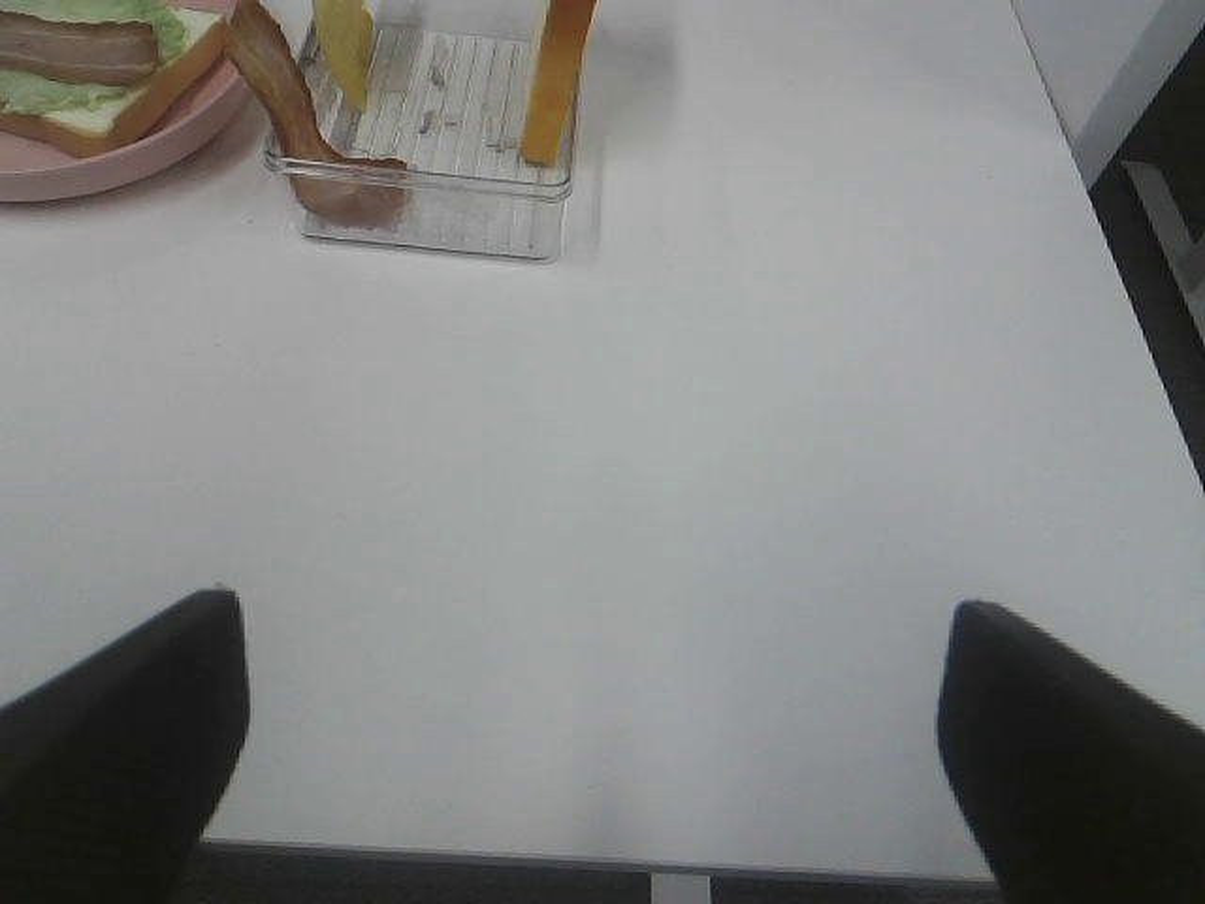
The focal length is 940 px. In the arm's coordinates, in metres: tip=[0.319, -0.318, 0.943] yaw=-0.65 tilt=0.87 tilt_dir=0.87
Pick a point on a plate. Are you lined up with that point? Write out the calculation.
Plate: at (34, 170)
Going straight down, the gripper lands at: (553, 832)
Error right in the image ≈ -0.227 m
Error up in the image ≈ 0.262 m
Image right, in the arm's axes = (cos(yaw), sin(yaw)) = (cos(-0.65), sin(-0.65)) = (0.796, -0.605)
Image up, in the arm's axes = (-sin(yaw), cos(yaw)) = (0.605, 0.796)
Move = error right * image right + error up * image up = -0.227 * (0.796, -0.605) + 0.262 * (0.605, 0.796) = (-0.022, 0.346) m
New position = tip + move = (0.319, -0.318) + (-0.022, 0.346) = (0.297, 0.028) m
Length of the move = sqrt((-0.022)^2 + 0.346^2) = 0.347 m
Lined up (within 0.02 m)? 0.347 >= 0.02, so no
